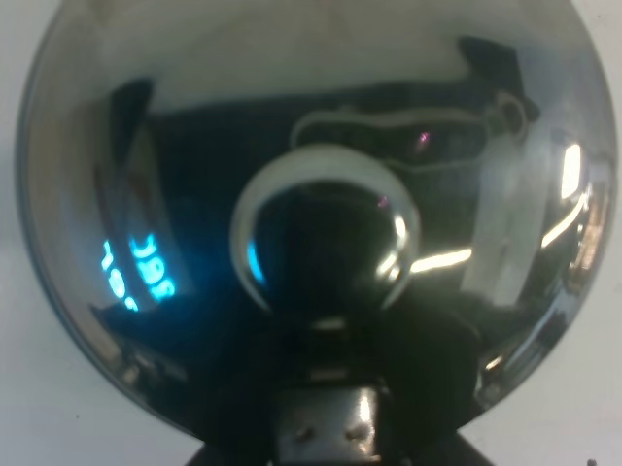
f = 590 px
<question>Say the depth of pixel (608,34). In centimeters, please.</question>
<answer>It's about 19.1 centimeters away.</answer>
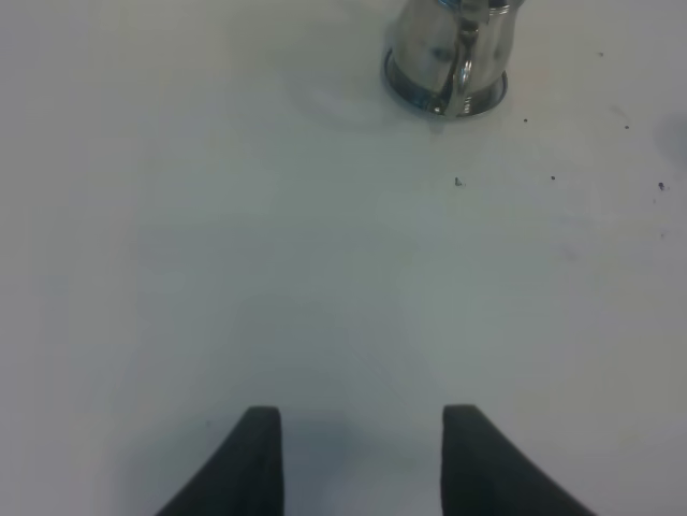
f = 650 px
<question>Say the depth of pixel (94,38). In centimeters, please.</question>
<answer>It's about 50.0 centimeters away.</answer>
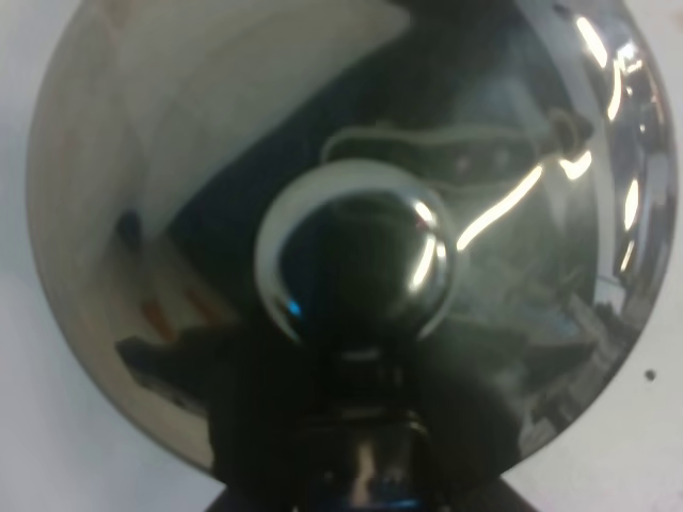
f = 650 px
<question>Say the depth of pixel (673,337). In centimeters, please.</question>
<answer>It's about 21.4 centimeters away.</answer>
